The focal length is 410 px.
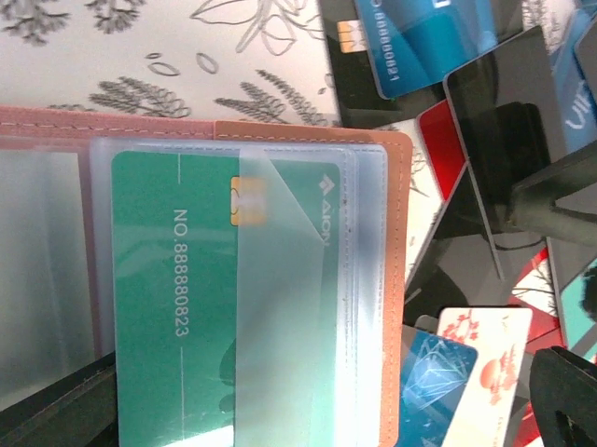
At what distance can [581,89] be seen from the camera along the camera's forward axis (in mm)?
160

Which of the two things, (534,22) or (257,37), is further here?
(534,22)

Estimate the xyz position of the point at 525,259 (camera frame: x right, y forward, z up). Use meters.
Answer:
(0.095, 0.160, -0.015)

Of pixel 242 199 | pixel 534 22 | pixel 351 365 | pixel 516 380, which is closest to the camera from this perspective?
pixel 242 199

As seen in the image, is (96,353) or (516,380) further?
(516,380)

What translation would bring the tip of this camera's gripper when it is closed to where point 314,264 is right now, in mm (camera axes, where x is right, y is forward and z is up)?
(-6, 8, 24)

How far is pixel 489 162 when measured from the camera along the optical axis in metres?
0.142

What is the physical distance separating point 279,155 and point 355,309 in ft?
0.163

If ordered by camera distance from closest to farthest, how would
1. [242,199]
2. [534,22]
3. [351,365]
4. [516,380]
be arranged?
[242,199] → [351,365] → [534,22] → [516,380]

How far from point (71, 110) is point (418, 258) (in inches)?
4.22

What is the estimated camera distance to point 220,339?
3.56 inches

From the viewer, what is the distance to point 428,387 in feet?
0.477

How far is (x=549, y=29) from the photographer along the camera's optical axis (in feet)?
0.485

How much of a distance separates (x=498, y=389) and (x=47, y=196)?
0.574ft

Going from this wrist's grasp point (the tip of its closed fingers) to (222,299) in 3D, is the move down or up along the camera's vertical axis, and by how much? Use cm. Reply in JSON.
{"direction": "up", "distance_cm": 1.8}

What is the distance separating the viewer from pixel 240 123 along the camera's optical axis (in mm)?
101

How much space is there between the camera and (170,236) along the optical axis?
0.275ft

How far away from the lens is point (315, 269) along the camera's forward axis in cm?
10.3

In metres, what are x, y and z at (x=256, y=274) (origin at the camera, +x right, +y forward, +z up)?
(-0.009, 0.094, -0.012)

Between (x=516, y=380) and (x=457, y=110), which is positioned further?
(x=516, y=380)

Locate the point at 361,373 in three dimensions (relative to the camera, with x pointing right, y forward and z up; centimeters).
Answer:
(1.9, 11.9, -4.5)

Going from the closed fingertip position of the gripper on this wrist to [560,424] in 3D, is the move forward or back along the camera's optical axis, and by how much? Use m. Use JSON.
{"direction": "back", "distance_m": 0.017}

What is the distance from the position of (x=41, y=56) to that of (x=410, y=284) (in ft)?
0.386

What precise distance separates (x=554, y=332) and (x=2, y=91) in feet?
0.711

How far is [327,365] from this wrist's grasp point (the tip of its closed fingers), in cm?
1.6

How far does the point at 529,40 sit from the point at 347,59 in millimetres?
80

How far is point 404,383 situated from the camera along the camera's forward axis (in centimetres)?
14.0
